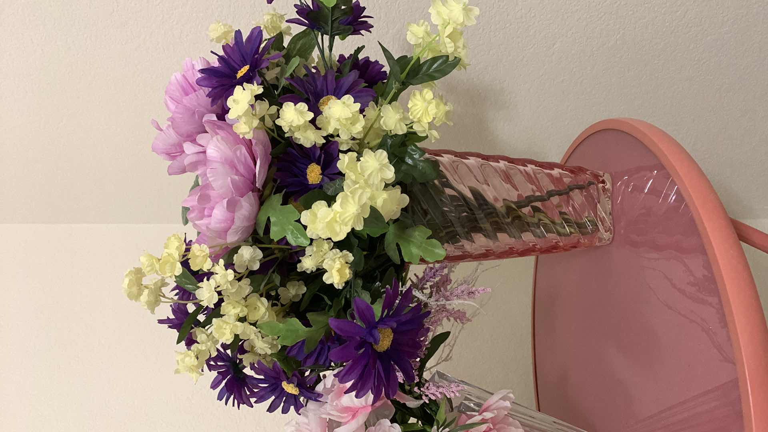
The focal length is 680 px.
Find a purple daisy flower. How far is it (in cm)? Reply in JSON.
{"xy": [379, 343], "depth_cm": 57.3}
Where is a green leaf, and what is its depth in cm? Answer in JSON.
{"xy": [298, 330], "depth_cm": 60.9}
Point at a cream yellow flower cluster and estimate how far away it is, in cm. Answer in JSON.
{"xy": [332, 123], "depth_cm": 59.0}
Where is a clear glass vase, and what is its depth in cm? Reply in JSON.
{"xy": [511, 206], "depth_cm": 76.0}
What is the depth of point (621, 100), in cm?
104.6
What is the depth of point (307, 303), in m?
0.669
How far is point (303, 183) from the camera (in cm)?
62.2
